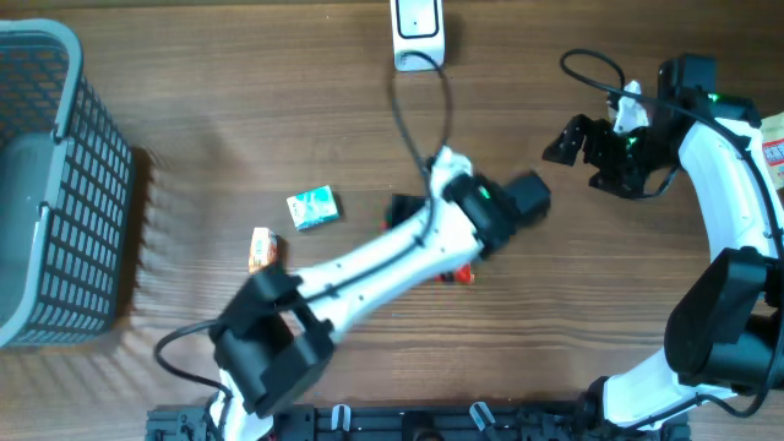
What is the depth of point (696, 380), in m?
0.487
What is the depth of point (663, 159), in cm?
67.2
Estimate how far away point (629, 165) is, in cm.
71.4
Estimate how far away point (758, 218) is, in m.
0.470
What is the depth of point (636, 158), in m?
0.699
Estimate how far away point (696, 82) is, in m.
0.647
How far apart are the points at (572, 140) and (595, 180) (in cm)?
13.6
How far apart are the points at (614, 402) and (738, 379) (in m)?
0.206
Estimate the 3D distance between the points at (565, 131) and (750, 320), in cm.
36.9
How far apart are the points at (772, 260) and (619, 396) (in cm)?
27.0
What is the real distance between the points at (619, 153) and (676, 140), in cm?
12.2
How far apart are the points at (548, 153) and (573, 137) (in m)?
0.066
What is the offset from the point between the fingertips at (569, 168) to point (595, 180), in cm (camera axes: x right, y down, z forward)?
4.4, 1.8, 0.9
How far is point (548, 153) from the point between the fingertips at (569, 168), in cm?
5.6
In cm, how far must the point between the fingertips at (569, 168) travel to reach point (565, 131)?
8.3
